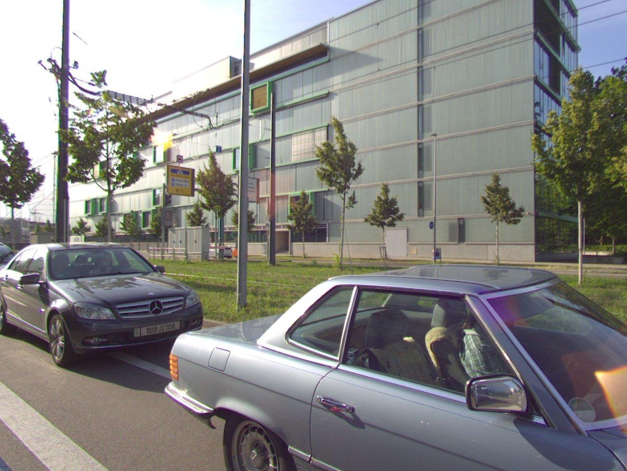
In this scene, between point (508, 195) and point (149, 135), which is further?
point (508, 195)

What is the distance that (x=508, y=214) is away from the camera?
3014 centimetres

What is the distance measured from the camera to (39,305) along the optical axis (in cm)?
563

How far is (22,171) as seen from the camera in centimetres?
1962

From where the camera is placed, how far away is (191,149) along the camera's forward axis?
2711 inches

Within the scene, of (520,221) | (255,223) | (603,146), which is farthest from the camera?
(255,223)

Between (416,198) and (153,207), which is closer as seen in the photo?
(416,198)

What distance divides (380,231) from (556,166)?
1217 inches

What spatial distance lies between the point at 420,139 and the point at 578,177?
28.8 metres

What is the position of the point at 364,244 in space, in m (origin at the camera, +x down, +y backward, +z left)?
(0.91, -45.59, -5.39)

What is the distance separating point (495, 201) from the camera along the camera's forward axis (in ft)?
99.7

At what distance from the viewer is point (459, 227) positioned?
38807mm

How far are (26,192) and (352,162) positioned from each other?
581 inches

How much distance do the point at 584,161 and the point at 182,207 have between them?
63.9m

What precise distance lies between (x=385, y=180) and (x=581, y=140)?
101 ft

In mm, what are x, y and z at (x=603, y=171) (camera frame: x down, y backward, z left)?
(-1853, -12746, -8614)

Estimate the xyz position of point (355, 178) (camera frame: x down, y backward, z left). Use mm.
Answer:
(-2559, -20085, -1959)

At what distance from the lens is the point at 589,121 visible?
1346 centimetres

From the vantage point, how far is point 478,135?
37703mm

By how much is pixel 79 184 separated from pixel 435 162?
33386mm

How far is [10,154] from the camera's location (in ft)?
64.8

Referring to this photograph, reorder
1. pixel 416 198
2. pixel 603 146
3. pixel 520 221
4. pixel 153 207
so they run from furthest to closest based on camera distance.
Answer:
pixel 153 207 > pixel 416 198 > pixel 520 221 > pixel 603 146

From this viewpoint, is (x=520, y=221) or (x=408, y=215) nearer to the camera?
(x=520, y=221)
